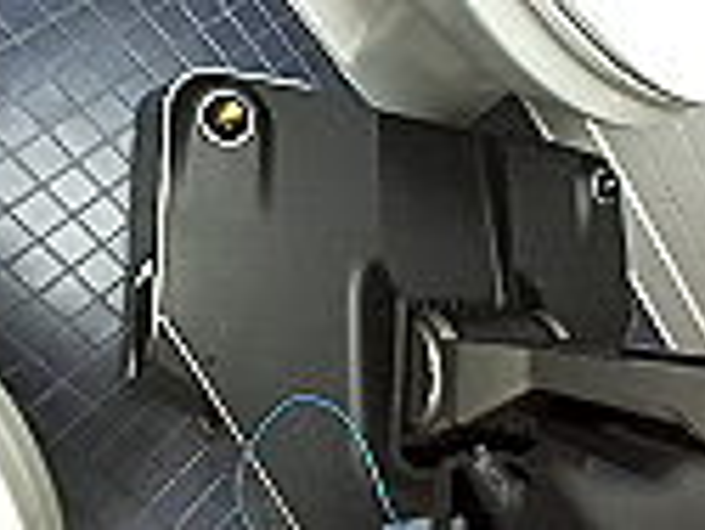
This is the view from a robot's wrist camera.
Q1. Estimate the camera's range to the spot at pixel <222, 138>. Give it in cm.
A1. 50.8 centimetres

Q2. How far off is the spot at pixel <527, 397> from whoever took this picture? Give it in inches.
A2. 15.9 inches

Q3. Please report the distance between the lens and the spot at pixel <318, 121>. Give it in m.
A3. 0.558 metres

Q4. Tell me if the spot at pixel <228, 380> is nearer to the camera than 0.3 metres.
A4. no

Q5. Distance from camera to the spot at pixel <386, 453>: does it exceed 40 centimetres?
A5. yes

